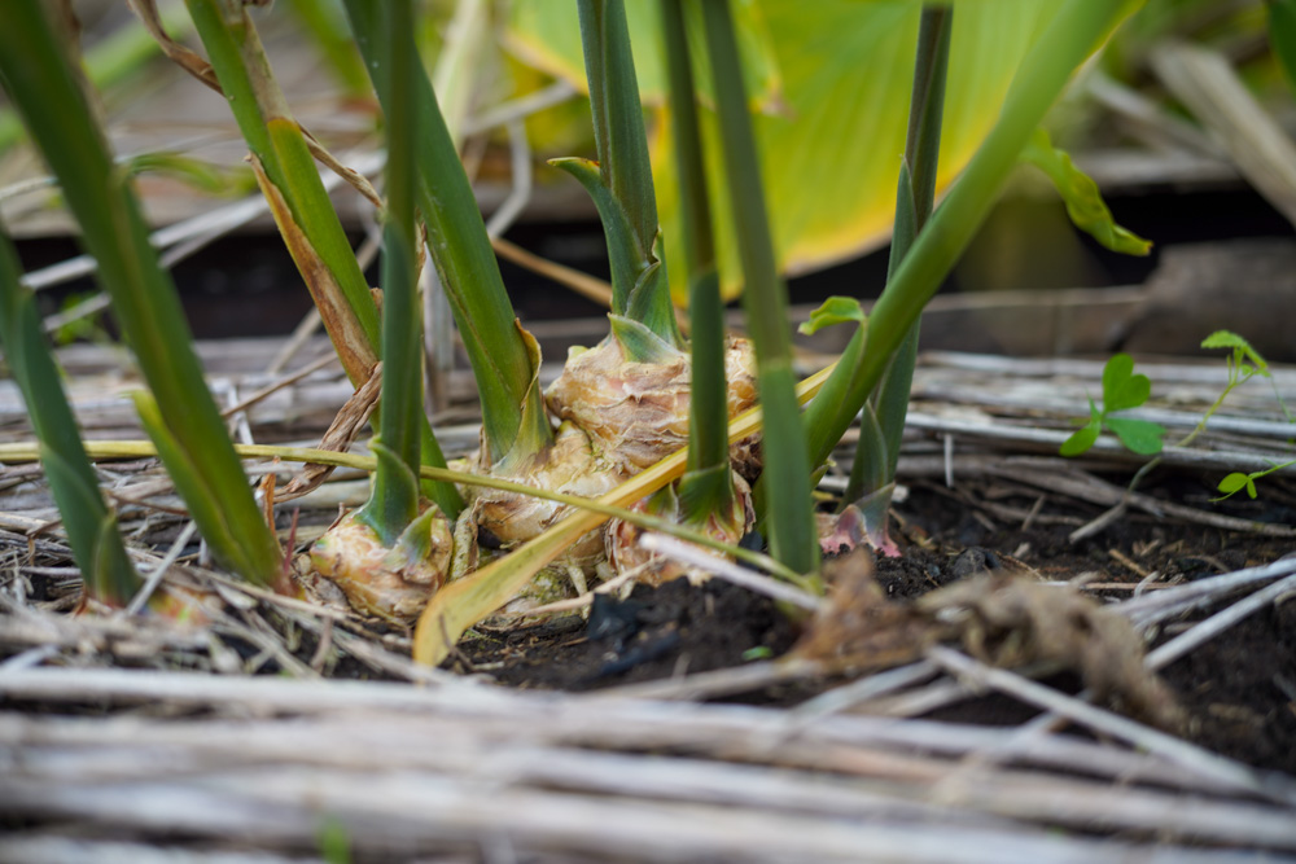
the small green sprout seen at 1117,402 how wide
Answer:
around 2.5 cm
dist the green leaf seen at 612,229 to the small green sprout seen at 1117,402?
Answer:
around 16.8 cm
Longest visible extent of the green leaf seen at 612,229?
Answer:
around 4.4 cm
